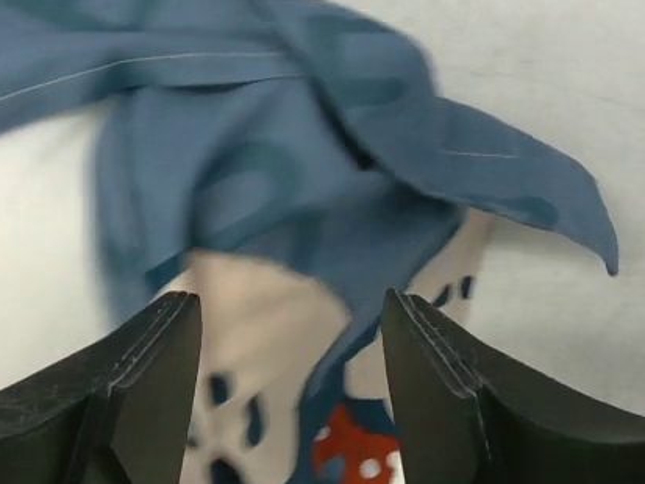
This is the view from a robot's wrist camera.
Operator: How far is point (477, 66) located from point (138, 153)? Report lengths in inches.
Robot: The distance is about 8.9 in.
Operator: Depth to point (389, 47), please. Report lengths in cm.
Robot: Looks like 18.2 cm.
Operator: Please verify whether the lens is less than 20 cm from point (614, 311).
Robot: no
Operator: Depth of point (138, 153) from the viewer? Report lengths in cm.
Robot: Close to 16.4 cm.
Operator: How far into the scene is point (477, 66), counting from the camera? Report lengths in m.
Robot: Looks like 0.333 m.
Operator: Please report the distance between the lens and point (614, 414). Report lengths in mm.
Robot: 78 mm, roughly.
